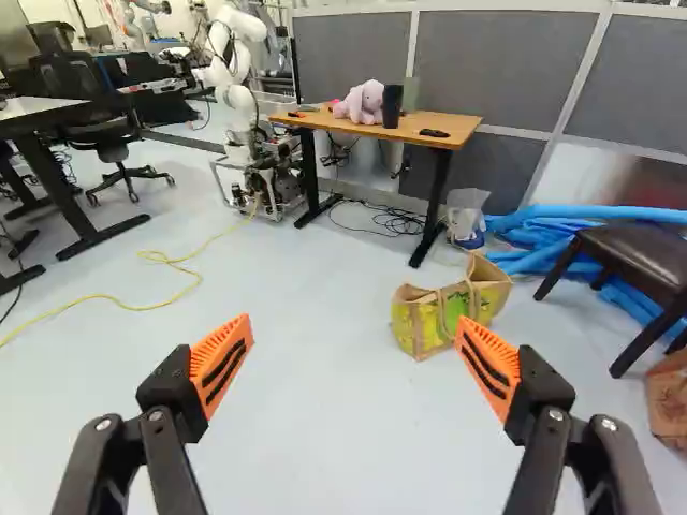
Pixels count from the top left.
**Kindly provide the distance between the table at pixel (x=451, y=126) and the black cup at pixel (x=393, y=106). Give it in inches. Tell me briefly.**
The table at pixel (x=451, y=126) and the black cup at pixel (x=393, y=106) are 13.1 in apart.

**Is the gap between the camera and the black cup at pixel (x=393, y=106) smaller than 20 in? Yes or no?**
no

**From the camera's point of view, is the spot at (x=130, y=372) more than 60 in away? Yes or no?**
no

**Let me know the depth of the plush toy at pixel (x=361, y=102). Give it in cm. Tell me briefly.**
From the viewpoint of this photo, the plush toy at pixel (x=361, y=102) is 121.4 cm away.

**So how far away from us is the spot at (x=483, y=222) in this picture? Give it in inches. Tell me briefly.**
The spot at (x=483, y=222) appears at a camera distance of 63.4 in.

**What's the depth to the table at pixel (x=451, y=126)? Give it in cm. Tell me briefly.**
In camera coordinates, the table at pixel (x=451, y=126) has a depth of 126.2 cm.

